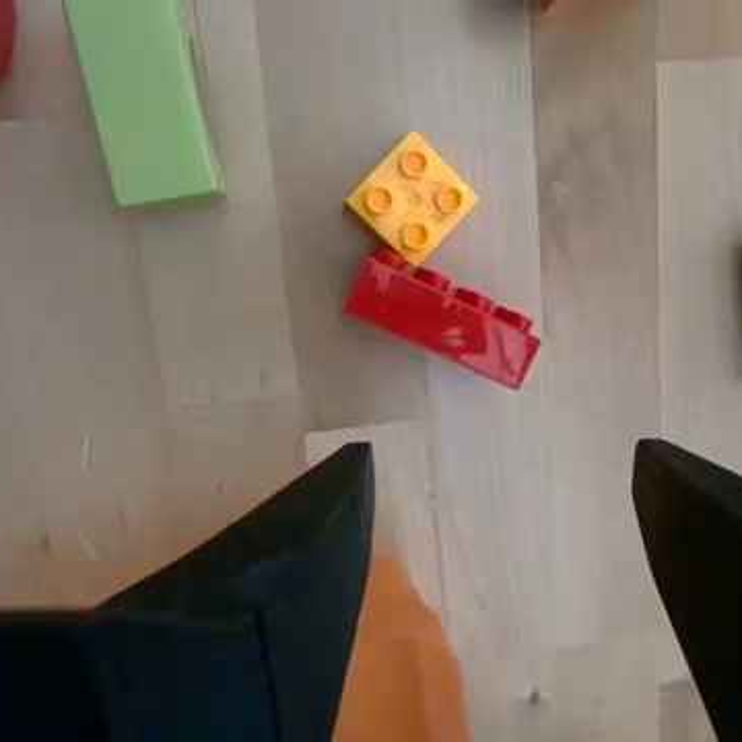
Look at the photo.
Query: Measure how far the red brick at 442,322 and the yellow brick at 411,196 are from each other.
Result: 43 millimetres
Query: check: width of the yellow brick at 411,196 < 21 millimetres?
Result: no
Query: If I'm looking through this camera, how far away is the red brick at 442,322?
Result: 218 millimetres
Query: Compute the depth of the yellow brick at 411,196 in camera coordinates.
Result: 220 millimetres
